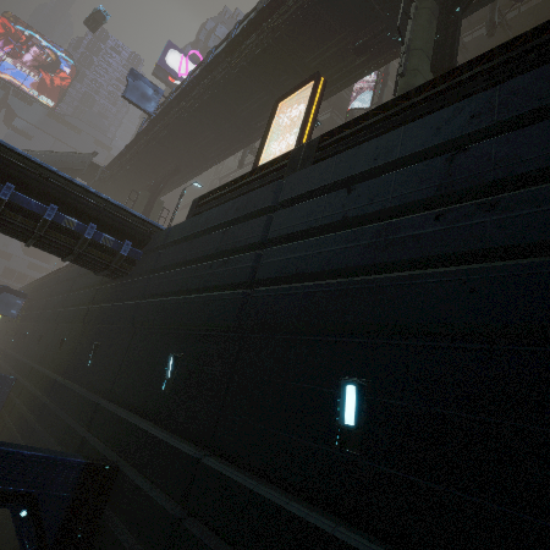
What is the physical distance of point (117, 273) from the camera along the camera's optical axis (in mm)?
14743

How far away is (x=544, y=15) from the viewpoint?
789 inches

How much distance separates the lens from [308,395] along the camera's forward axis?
19.7 feet

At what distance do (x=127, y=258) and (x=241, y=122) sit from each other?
14.1 meters

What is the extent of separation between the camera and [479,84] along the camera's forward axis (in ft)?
20.6

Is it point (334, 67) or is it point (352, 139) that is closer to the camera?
point (352, 139)

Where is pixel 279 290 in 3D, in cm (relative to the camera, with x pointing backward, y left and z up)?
(-729, -8, -28)

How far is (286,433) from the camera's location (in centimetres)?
603

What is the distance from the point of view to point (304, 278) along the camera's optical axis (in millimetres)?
6983

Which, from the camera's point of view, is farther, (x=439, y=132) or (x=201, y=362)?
(x=201, y=362)

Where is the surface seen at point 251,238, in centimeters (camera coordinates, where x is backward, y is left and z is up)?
(-890, 55, 83)

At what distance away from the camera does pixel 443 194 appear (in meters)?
5.39

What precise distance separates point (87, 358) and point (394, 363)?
13348 mm

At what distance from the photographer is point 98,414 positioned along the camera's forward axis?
1128cm

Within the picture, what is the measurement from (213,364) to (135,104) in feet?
84.5

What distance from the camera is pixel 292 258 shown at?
738 centimetres

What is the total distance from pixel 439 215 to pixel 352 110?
88.7ft

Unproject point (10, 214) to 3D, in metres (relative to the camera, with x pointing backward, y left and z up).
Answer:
(-12.25, 8.44, 1.94)

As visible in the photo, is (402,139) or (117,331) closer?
(402,139)

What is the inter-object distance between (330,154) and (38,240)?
1067cm

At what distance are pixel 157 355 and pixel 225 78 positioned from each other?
17.2 meters

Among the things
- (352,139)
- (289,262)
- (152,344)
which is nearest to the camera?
(289,262)

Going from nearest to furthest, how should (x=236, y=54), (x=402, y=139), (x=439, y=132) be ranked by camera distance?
(x=439, y=132) < (x=402, y=139) < (x=236, y=54)
